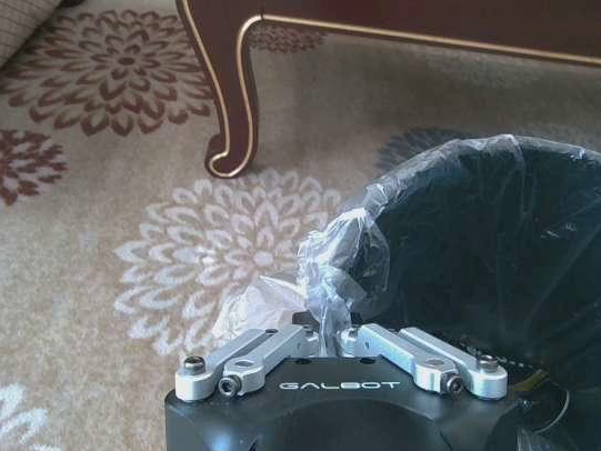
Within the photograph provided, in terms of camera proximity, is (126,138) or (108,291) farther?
(126,138)

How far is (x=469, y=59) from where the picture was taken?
4.351ft

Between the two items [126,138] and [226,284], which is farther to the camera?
[126,138]

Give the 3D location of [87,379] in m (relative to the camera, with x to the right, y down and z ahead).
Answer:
(-0.271, 0.195, 0.556)

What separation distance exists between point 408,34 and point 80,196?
0.60 m

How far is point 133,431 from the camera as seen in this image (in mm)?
523

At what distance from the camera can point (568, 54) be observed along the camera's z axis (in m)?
0.66

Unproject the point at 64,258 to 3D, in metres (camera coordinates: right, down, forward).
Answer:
(-0.362, 0.050, 0.671)

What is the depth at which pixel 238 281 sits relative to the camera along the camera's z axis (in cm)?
68.4

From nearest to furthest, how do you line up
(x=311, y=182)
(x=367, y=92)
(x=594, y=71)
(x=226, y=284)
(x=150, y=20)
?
1. (x=226, y=284)
2. (x=311, y=182)
3. (x=367, y=92)
4. (x=150, y=20)
5. (x=594, y=71)

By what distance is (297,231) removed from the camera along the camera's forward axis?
30.26 inches

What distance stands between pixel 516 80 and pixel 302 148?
2.523 ft

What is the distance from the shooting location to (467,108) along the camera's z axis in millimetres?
1131

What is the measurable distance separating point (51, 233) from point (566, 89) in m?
1.39

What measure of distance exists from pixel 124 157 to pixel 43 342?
0.39m

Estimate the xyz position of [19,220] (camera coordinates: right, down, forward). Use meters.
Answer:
(-0.456, -0.008, 0.708)

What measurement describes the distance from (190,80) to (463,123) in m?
0.68

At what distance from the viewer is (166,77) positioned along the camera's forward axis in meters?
1.04

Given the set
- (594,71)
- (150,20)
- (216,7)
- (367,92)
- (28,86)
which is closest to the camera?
(216,7)

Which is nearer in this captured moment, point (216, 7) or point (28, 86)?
point (216, 7)

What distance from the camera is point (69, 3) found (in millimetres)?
1195

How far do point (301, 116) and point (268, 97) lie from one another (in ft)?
0.34

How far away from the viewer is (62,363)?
0.56m
